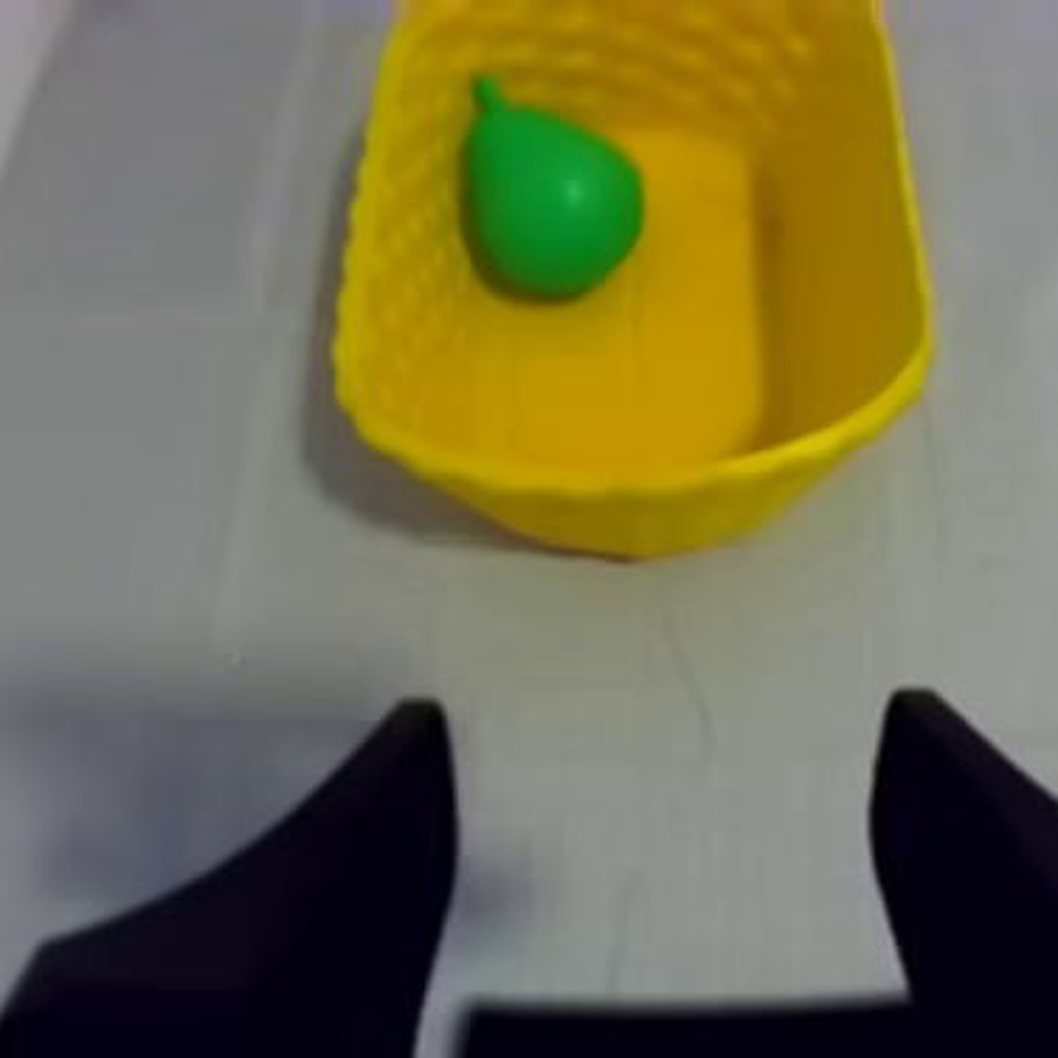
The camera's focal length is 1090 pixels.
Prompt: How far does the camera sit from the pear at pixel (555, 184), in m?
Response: Approx. 0.408 metres.

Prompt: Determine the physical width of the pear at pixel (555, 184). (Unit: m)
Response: Approx. 0.074 metres.

